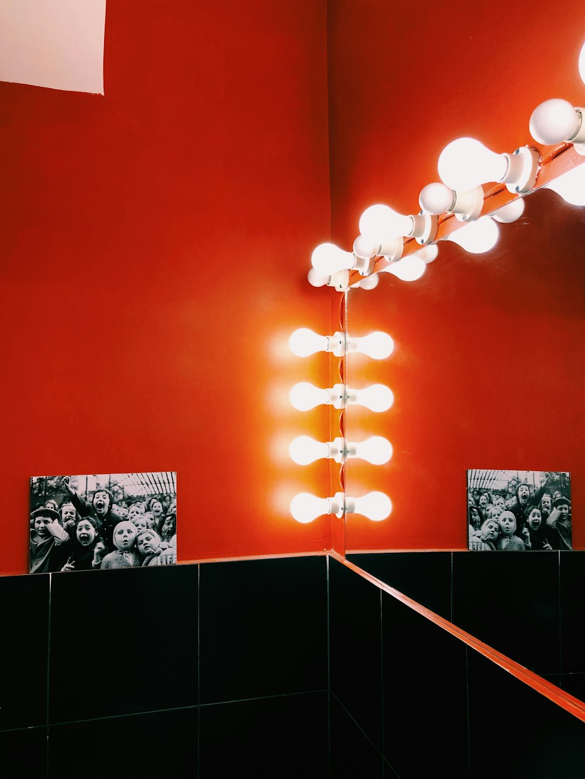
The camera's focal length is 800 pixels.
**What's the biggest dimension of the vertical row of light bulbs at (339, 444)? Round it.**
Somewhere around 1 foot.

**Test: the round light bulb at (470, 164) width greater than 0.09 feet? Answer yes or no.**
yes

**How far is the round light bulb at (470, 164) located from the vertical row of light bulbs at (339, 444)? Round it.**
I'd say 2 feet.

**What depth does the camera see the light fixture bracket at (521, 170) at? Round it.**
Somewhere near 3 feet.

